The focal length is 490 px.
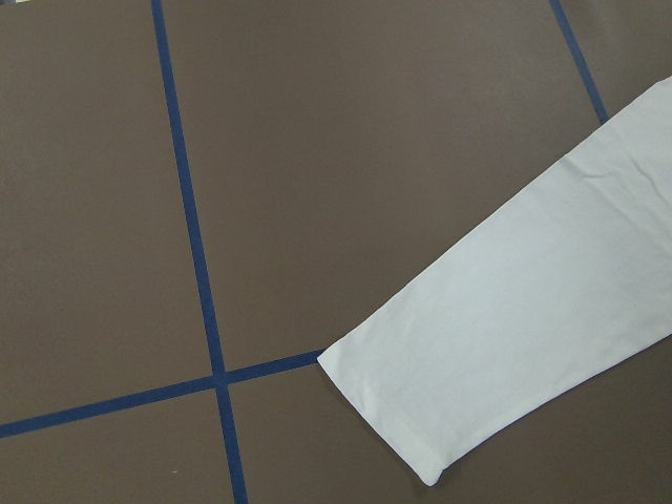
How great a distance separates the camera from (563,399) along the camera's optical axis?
405 mm

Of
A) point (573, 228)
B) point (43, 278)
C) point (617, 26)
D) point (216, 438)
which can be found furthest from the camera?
point (617, 26)

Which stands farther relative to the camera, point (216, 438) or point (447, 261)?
point (447, 261)

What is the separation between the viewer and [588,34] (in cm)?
49.8

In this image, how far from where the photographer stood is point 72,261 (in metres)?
0.417

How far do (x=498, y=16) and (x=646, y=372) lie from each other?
368 millimetres

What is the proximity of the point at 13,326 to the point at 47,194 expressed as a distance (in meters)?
0.116

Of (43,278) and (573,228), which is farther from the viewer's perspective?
(573,228)

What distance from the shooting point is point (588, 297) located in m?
0.427

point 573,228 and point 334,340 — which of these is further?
point 573,228

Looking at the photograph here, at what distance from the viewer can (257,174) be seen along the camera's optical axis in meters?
0.444

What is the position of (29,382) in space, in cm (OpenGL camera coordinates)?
(-24.6, -10.3, -39.1)

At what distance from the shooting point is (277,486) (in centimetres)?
38.0

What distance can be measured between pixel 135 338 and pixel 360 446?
203mm

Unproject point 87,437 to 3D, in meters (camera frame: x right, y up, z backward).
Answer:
(-0.195, -0.143, -0.383)

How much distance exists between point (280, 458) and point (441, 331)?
16.6 centimetres

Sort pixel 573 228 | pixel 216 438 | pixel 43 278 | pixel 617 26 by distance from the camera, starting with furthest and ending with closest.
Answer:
1. pixel 617 26
2. pixel 573 228
3. pixel 43 278
4. pixel 216 438

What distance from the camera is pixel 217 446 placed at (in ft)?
1.262

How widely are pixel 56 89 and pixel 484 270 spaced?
0.429 metres

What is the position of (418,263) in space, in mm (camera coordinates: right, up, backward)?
(72, -7, -430)

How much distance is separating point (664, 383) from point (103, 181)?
0.517 metres

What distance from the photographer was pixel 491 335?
41.6 centimetres

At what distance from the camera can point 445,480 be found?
386 mm
